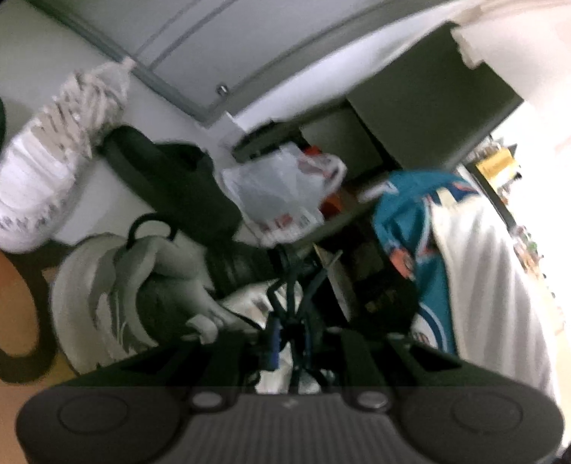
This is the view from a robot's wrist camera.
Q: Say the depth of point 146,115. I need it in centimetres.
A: 50.7 centimetres.
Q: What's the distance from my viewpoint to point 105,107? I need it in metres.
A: 0.235 metres.
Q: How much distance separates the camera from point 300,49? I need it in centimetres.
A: 61.4 centimetres.
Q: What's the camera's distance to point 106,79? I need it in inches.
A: 11.0 inches.
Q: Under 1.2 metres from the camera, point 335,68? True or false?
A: True.
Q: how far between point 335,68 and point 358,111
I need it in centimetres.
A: 15.0 centimetres.
